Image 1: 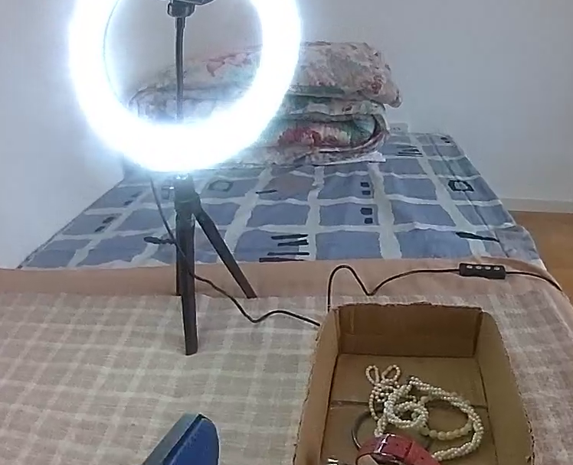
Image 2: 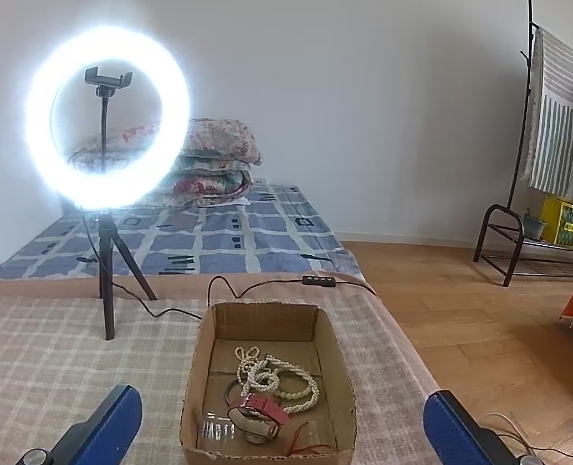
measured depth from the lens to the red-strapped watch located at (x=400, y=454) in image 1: 298 millimetres
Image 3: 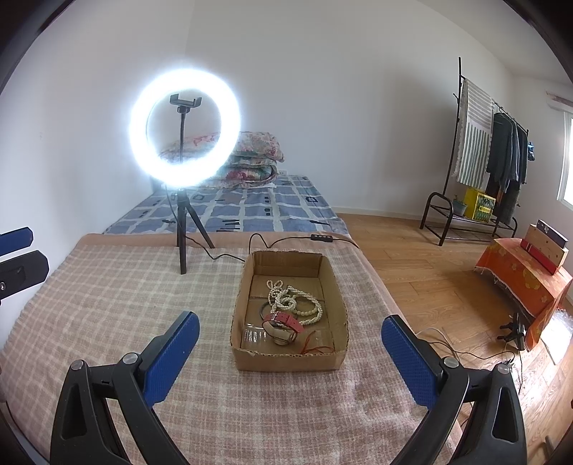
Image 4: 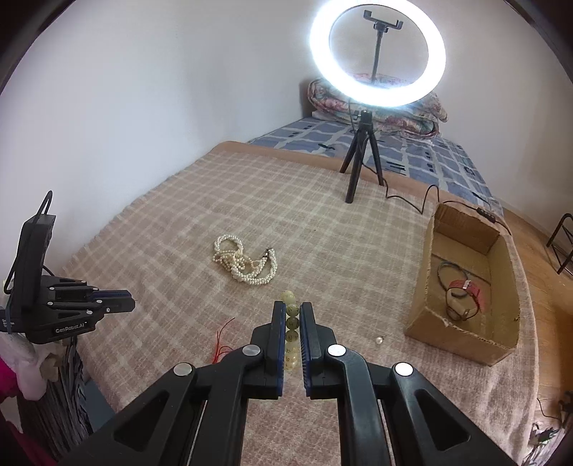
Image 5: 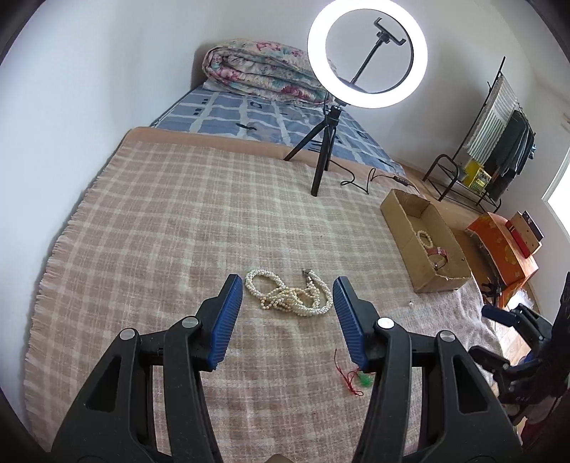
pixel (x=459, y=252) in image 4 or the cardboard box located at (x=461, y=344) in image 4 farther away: pixel (x=459, y=252) in image 4
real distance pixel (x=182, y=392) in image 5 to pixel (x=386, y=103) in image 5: 526 millimetres
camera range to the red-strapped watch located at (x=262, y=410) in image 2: 300 millimetres
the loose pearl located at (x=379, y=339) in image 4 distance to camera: 236 millimetres
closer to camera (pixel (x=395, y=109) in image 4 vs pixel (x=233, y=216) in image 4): pixel (x=233, y=216) in image 4
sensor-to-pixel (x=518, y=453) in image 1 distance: 305 millimetres
